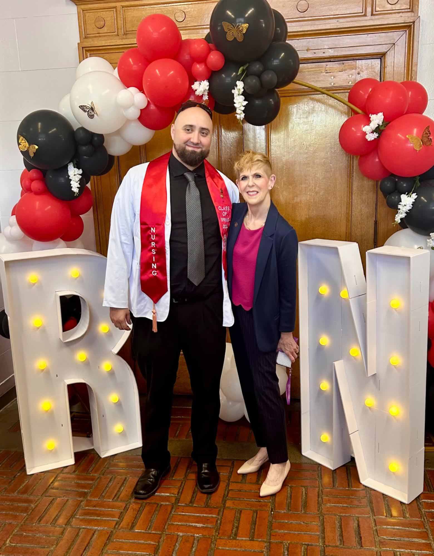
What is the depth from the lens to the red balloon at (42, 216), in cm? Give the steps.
Opposite edges: (14, 216), (70, 216)
Actual size parallel to the image plane ≈ 30.2 cm
Apparent size = 70 - 14 = 56 px
Focal length ≈ 490 px
Distance from the camera = focal length * actual size / apparent size = 490 * 30.2 / 56 = 264.2 cm
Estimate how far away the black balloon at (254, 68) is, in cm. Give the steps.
Opposite edges: (246, 68), (264, 68)
Actual size parallel to the image plane ≈ 8.9 cm
Apparent size = 264 - 246 = 18 px
Distance from the camera = focal length * actual size / apparent size = 490 * 8.9 / 18 = 242.3 cm
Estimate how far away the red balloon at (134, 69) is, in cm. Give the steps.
Opposite edges: (136, 48), (127, 87)
Actual size parallel to the image plane ≈ 20.8 cm
Apparent size = sqrt((136 - 127)^2 + (87 - 48)^2) = 40 px
Distance from the camera = focal length * actual size / apparent size = 490 * 20.8 / 40 = 254.8 cm
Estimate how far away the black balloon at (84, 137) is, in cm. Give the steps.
Opposite edges: (82, 127), (82, 145)
Actual size parallel to the image plane ≈ 9.5 cm
Apparent size = 145 - 127 = 18 px
Distance from the camera = focal length * actual size / apparent size = 490 * 9.5 / 18 = 258.6 cm
